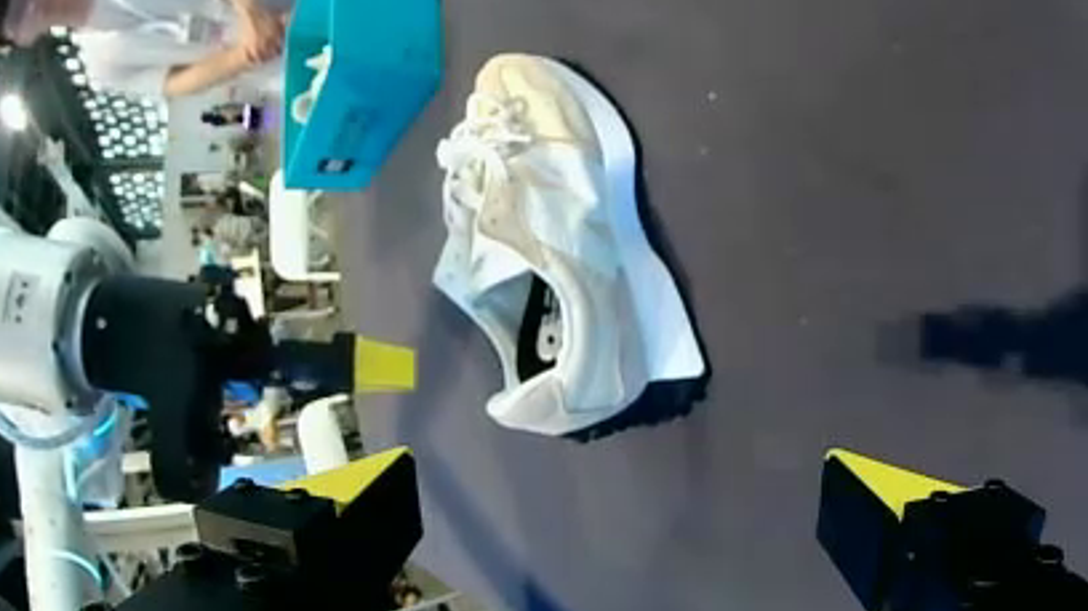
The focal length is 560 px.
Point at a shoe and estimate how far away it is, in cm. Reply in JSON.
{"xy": [556, 270], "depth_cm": 30.6}
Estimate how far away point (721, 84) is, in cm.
31.5
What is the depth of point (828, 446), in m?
0.272
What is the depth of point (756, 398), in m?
0.307
